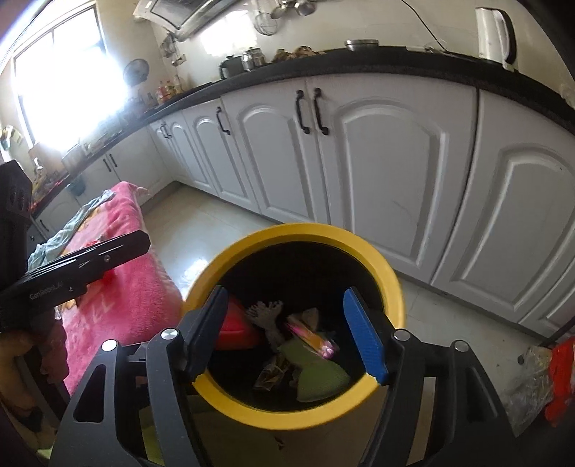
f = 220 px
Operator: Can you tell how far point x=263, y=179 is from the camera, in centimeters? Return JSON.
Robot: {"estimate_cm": 87.0}
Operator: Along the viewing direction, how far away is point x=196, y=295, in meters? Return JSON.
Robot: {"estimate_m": 0.280}
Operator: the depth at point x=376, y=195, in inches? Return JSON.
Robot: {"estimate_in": 21.8}
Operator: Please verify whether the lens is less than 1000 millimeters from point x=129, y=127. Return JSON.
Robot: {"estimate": false}
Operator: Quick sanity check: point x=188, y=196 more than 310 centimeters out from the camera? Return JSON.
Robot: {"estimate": false}
